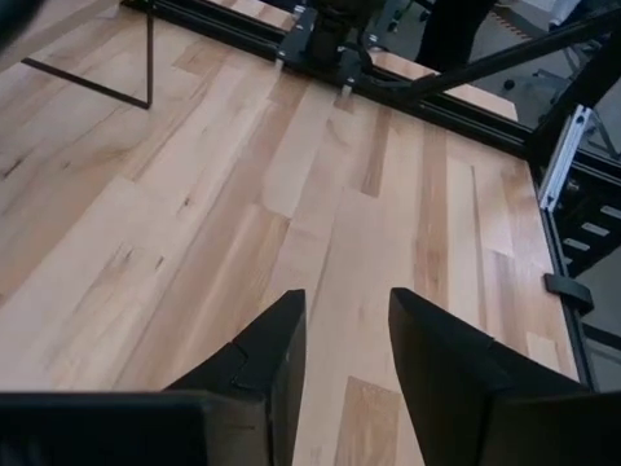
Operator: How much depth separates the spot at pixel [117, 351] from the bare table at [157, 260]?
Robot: approx. 59 millimeters
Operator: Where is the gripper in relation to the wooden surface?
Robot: The black gripper is above the wooden surface.
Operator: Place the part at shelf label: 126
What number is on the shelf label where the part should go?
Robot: The shelf label number is 126.
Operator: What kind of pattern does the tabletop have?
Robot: It has strips of lighter and darker wood joined side by side, with visible grain.
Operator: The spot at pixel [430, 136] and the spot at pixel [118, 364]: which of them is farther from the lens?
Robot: the spot at pixel [430, 136]
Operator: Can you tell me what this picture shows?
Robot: A black two-fingered gripper points toward a light wooden tabletop with black metal framing along its edges.
